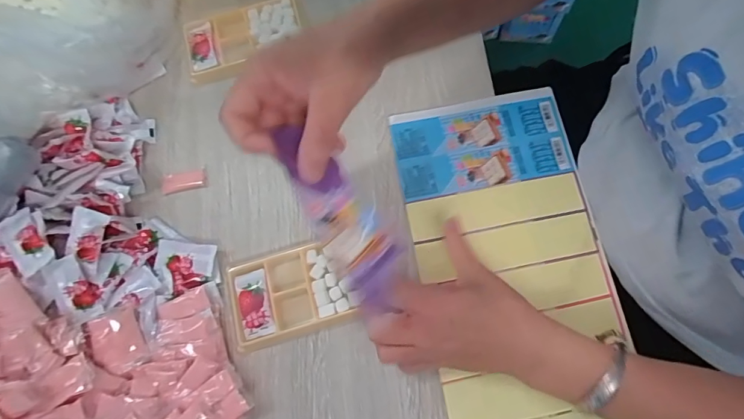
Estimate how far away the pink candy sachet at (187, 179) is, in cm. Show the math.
Edges: (161, 187), (206, 177)
Physical span ≈ 4.7 cm
Apparent span = √((206 − 161)² + (187 − 177)²) = 46 px
Focal length ≈ 410 px
Depth = focal length × physical span ÷ apparent span = 410 × 4.7 ÷ 46 = 41.9 cm
